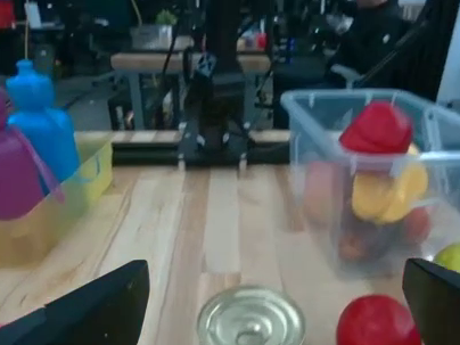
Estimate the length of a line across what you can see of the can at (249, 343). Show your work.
Actual span ≈ 7.6 cm
Endpoints: (200, 343), (302, 343)
Span in the image = 302 − 200 = 102 px
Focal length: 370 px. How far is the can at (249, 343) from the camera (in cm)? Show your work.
Depth = focal length × actual span / span in the image = 370 × 7.6 / 102 = 27.6 cm
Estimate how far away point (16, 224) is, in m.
0.376
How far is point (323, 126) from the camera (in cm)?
54.2
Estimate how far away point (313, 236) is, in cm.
46.6
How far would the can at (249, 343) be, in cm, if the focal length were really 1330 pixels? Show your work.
Depth = focal length × actual span / span in the image = 1330 × 7.6 / 102 = 99.1 cm
